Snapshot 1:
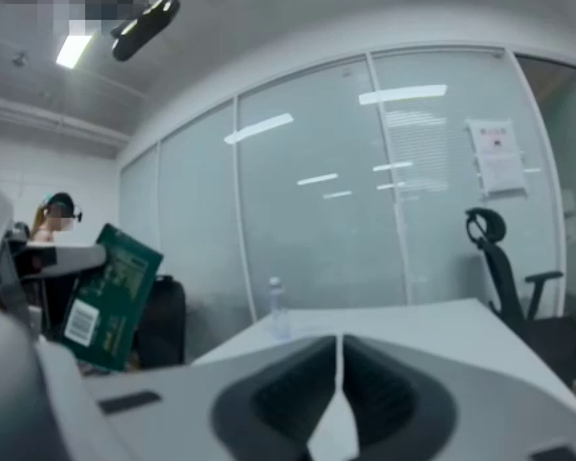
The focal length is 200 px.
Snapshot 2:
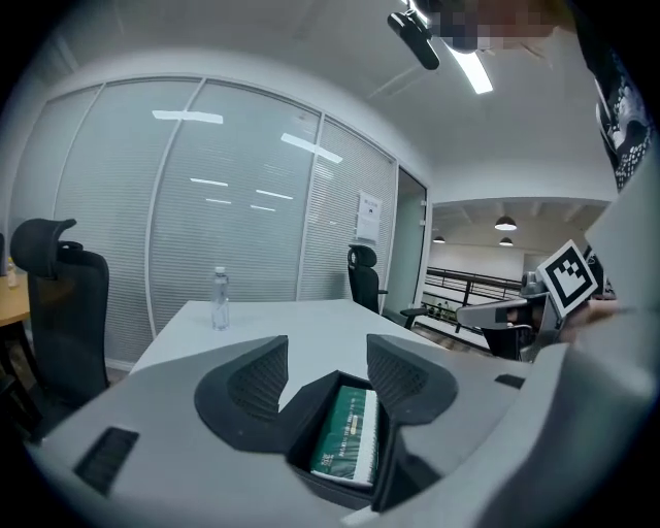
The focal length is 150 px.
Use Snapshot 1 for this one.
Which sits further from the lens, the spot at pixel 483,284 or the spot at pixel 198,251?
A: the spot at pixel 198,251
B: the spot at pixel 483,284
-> A
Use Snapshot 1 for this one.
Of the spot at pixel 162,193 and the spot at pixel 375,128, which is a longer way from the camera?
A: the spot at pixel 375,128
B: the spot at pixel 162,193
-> B
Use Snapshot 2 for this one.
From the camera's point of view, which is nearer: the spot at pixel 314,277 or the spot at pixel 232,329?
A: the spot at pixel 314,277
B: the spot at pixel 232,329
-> B
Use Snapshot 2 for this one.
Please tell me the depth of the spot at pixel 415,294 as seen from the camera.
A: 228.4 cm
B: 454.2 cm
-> A
